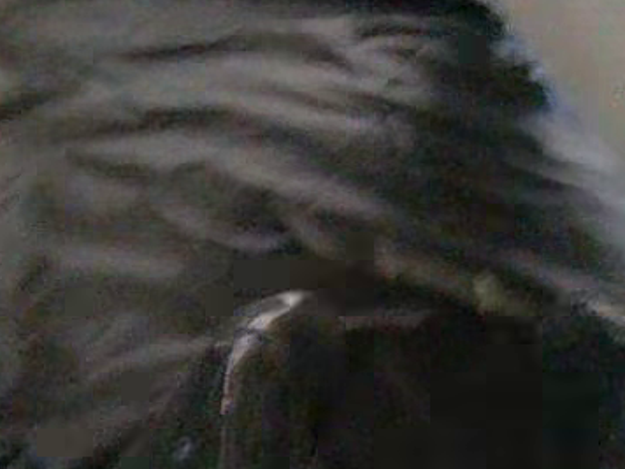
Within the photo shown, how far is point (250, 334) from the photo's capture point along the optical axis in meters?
0.080

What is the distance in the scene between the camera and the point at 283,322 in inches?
3.35

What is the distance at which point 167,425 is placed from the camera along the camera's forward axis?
0.068 m

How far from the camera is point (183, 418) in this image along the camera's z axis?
6.8 cm
